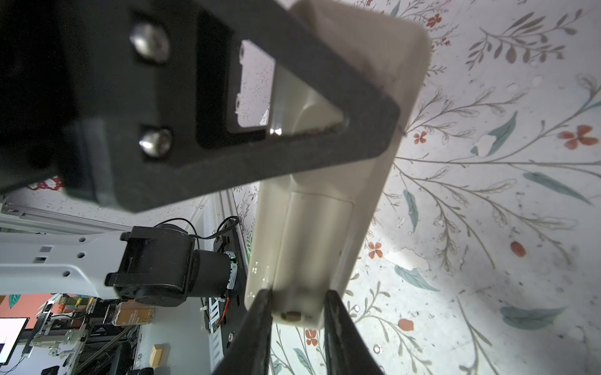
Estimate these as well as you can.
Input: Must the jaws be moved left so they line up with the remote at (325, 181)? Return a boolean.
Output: False
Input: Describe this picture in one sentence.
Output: A close-up from a robot's wrist shows black gripper parts around a pale, rounded object over a white floral surface, with a white robot arm and a cluttered room in the background.
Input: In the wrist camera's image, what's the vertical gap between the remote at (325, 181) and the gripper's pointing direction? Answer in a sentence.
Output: Go 5.4 centimetres up.
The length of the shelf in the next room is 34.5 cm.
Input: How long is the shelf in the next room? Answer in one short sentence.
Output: The shelf in the next room is 34.5 cm long.
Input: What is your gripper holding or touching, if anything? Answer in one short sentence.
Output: My gripper is at a smooth, cream-coloured object with rounded corners that looks like a remote.
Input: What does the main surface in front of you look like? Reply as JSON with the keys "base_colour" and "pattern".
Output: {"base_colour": "white", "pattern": "flowers and leaves"}
